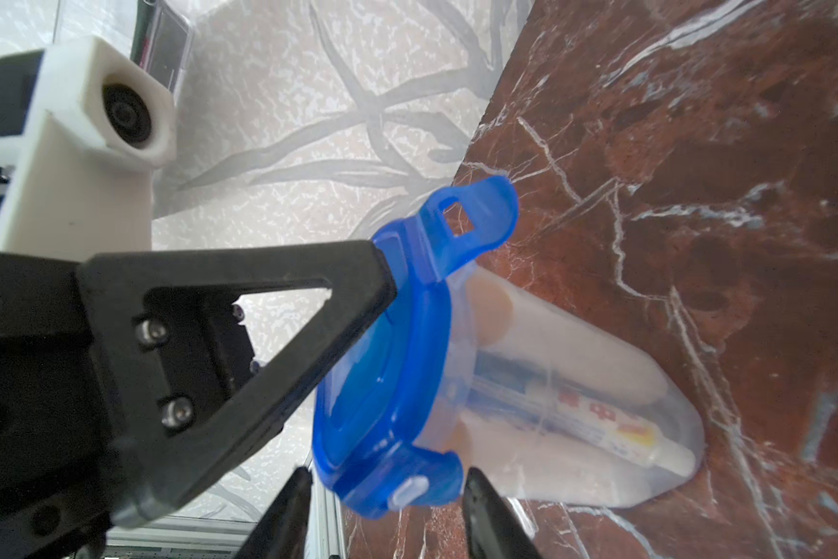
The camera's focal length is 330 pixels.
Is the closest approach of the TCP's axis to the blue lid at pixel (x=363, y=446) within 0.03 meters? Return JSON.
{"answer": true}

